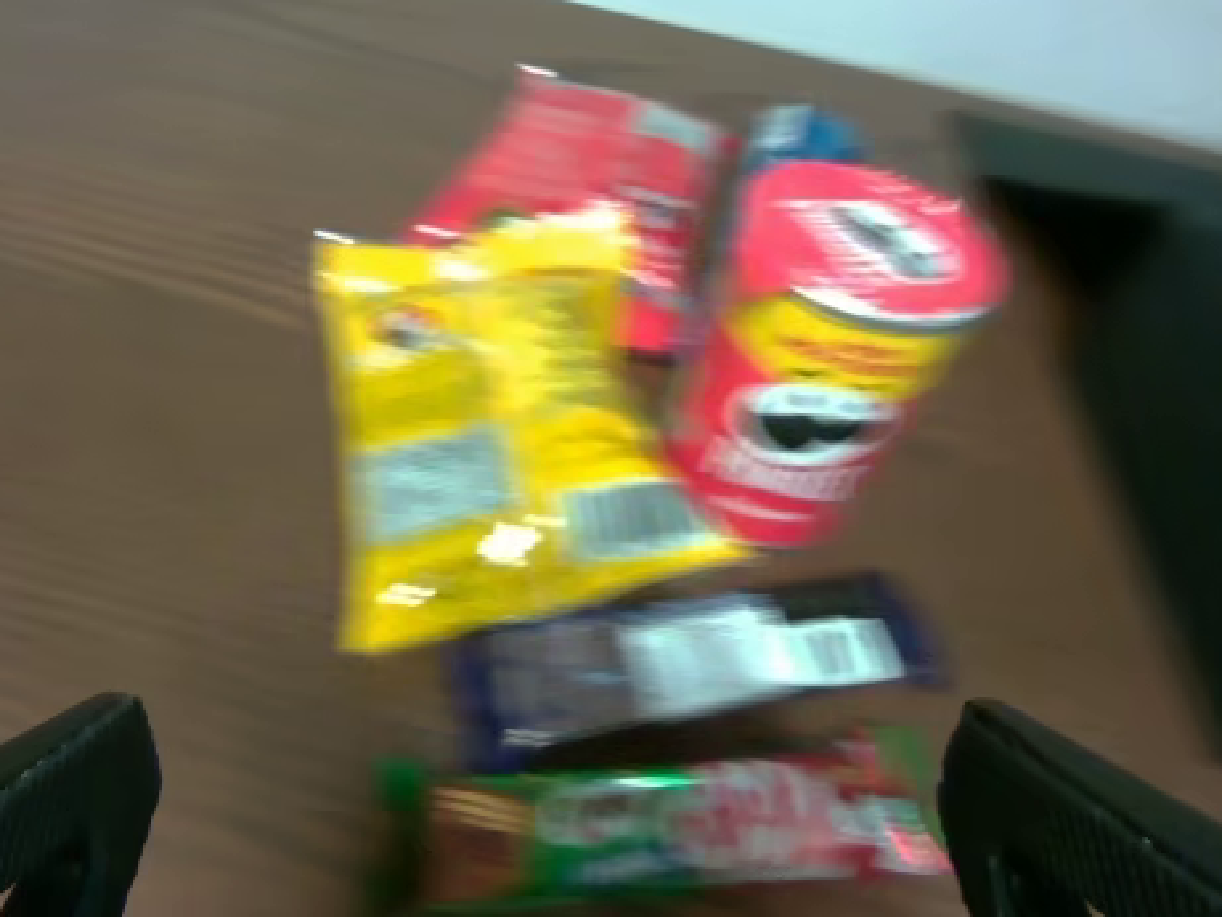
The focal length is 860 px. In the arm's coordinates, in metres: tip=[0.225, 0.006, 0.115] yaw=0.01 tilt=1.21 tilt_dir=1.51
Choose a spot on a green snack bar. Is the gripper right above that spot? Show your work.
Green snack bar: pixel (669, 817)
Where the gripper would land: below the image
Gap right in the image ≈ 0.049 m
Gap up in the image ≈ 0.032 m
Image right, in the arm's axes = (cos(yaw), sin(yaw)) = (cos(0.01), sin(0.01)) = (1.000, 0.010)
Image up, in the arm's axes = (-sin(yaw), cos(yaw)) = (-0.010, 1.000)
Move = gap right * image right + gap up * image up = 0.049 * (1.000, 0.010) + 0.032 * (-0.010, 1.000) = (0.049, 0.032) m
Goal = tip + move = (0.225, 0.006) + (0.049, 0.032) = (0.274, 0.038) m
Distance to move = sqrt(0.049^2 + 0.032^2) = 0.059 m
Lined up (within 0.02 m)? 0.059 >= 0.02, so no
